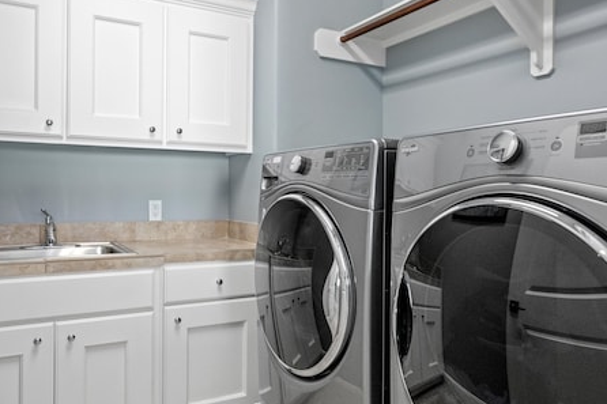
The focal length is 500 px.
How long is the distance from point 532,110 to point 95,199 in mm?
2107

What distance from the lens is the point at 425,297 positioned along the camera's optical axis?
1149mm

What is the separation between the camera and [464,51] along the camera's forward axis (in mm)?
2302

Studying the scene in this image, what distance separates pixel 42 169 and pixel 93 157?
0.25m

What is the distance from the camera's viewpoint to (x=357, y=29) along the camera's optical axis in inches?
96.4

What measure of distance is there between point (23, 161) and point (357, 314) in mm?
1926

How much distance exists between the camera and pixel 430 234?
1.14 m

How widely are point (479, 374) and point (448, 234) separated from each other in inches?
11.4

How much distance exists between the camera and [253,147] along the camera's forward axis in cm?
265

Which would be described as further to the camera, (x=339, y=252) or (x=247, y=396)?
(x=247, y=396)

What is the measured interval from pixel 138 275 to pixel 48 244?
0.65m

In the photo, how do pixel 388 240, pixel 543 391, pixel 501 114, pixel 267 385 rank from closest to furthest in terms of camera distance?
pixel 543 391
pixel 388 240
pixel 267 385
pixel 501 114

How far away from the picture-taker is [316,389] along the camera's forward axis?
150 centimetres

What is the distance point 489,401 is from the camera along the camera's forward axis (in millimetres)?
1011

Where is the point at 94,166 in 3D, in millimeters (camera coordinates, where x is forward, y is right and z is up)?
(2562, -1099, 186)

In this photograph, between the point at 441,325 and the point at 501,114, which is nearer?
the point at 441,325

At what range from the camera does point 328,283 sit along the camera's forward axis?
1436mm

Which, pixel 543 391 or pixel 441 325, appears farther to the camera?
pixel 441 325

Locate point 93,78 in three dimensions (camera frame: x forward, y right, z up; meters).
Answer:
(2.25, -0.97, 0.57)

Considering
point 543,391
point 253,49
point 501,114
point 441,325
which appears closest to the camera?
point 543,391

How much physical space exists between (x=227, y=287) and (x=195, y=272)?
0.18 metres

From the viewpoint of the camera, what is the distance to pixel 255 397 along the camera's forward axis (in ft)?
7.72

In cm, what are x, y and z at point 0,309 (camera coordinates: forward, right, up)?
(177, -110, -39)
